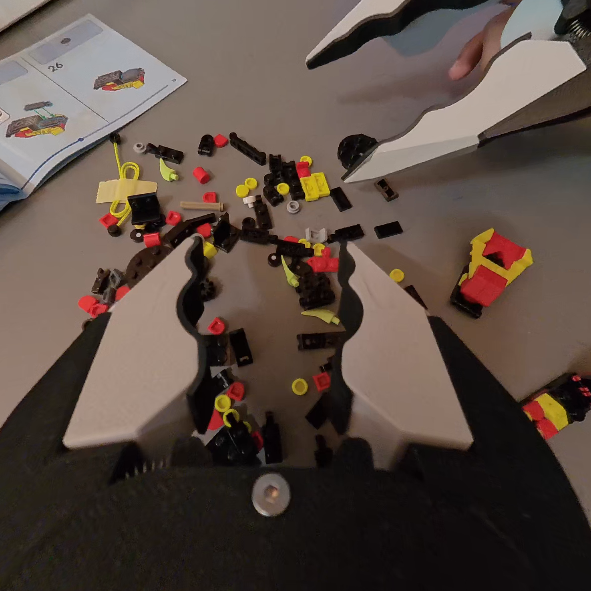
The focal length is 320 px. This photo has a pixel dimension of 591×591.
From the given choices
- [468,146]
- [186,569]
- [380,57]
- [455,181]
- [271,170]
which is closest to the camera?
[186,569]

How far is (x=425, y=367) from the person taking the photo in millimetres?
80

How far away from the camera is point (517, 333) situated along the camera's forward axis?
0.636 ft

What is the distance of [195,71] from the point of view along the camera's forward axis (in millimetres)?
222

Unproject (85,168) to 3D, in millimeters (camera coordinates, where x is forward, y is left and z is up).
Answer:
(188, 131, 80)

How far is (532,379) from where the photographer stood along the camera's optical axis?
0.612 feet

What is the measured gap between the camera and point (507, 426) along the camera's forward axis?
0.069 m

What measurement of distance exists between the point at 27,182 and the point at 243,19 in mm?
207

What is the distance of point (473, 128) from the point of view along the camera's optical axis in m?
0.144

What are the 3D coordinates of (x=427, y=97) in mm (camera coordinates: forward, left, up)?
(243, -100, 153)

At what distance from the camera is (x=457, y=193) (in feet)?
0.718

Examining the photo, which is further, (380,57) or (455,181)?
(380,57)

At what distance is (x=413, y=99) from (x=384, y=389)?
0.248 meters

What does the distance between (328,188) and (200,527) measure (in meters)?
0.186

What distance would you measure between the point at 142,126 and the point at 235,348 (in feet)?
0.531

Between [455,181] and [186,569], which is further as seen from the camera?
[455,181]

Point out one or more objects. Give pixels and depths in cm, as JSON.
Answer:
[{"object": "grey table", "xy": [225, 15], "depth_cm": 24.3}, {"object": "open instruction booklet", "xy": [30, 102], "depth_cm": 19.2}]

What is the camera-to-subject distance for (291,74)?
0.233 metres
